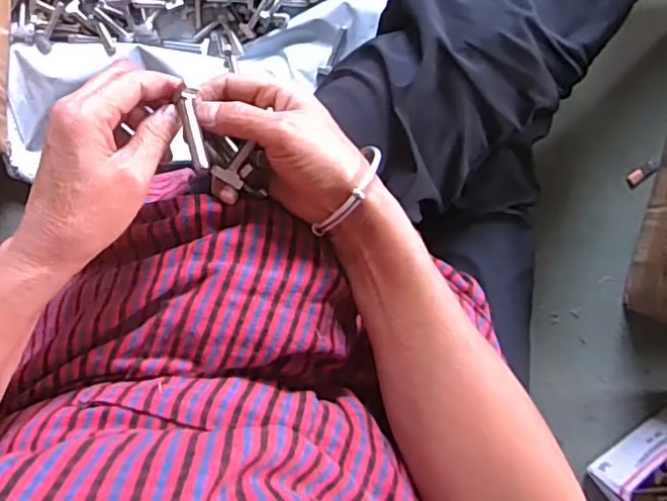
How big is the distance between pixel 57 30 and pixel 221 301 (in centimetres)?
47.2

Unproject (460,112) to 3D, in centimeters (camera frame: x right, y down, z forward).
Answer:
(8.2, -9.4, 40.1)

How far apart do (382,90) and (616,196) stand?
41.9cm

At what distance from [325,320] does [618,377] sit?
0.477 metres

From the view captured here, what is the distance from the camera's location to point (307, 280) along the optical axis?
0.356 metres

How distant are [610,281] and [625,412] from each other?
0.143 metres

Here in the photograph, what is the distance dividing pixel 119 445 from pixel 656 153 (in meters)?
0.660

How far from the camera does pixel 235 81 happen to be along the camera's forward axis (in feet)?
1.144

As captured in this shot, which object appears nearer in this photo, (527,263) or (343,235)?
(343,235)

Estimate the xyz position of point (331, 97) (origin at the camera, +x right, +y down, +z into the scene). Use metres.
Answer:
(-0.003, -0.109, 0.409)

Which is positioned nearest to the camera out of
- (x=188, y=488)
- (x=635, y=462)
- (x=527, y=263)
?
(x=188, y=488)

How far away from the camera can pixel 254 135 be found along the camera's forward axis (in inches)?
12.86

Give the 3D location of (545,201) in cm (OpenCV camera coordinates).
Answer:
(23.1, -5.9, 69.5)

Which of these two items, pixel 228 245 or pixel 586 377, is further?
pixel 586 377

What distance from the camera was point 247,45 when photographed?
636mm

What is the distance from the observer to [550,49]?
1.421 ft

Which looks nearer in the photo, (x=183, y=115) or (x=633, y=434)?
(x=183, y=115)

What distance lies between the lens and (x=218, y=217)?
1.186ft

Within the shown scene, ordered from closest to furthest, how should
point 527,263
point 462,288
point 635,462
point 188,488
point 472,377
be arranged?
point 188,488
point 472,377
point 462,288
point 527,263
point 635,462

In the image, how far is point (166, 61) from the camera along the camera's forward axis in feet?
2.050

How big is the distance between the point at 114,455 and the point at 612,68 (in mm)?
656

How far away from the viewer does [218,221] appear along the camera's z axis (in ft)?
1.189

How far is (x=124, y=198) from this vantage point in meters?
0.296
